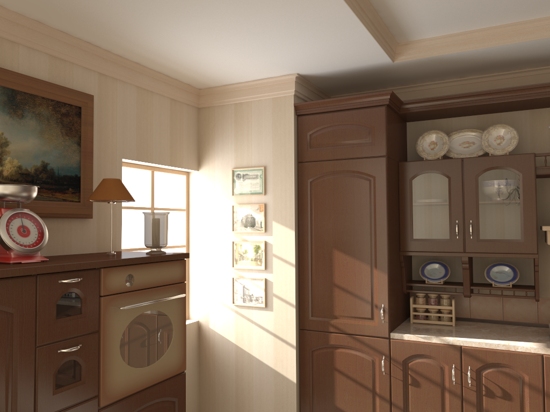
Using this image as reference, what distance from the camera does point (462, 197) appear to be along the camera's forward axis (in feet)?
9.86

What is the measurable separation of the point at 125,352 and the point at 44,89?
52.8 inches

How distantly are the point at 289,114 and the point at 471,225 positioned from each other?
1.37 meters

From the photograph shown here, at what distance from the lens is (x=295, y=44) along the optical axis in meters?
2.65

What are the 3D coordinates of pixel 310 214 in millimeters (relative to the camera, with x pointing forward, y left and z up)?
(3161, -233, -55)

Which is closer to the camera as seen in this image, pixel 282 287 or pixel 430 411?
pixel 430 411

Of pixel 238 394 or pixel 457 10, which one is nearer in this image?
pixel 457 10

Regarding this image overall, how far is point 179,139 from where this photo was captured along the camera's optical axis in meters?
3.35

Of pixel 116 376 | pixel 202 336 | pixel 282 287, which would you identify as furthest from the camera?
pixel 202 336

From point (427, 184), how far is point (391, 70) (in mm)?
780

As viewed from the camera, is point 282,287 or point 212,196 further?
point 212,196

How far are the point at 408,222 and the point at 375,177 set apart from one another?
0.43m

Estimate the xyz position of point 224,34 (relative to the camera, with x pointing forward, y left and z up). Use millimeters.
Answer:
(2495, 266, 902)

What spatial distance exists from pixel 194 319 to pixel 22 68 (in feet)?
6.66

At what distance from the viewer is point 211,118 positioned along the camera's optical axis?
3.50 m

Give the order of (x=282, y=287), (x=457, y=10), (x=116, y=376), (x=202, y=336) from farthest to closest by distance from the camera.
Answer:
(x=202, y=336) > (x=282, y=287) > (x=457, y=10) > (x=116, y=376)

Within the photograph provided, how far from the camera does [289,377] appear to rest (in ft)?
10.3

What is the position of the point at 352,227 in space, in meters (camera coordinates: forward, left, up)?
(3.02, -0.49, -0.14)

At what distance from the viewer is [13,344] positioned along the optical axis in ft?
5.64

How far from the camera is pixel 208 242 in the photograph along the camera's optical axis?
348 centimetres

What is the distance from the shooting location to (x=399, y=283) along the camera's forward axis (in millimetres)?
3158

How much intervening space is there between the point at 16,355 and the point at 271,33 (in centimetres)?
188

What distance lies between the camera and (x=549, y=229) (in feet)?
8.67
